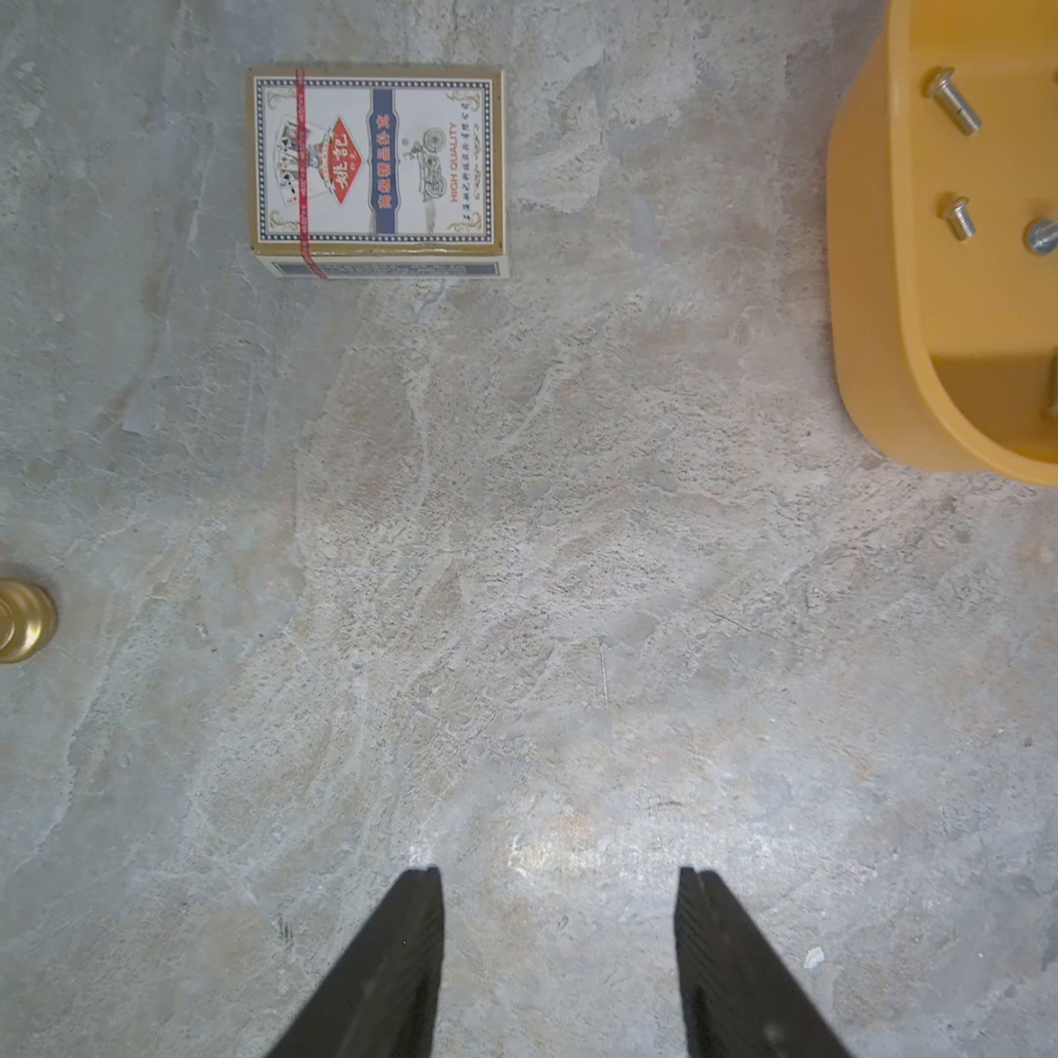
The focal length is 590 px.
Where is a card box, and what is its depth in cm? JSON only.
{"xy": [377, 167], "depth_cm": 20.1}
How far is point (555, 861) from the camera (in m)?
0.229
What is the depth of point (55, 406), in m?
0.219
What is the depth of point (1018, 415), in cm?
22.3
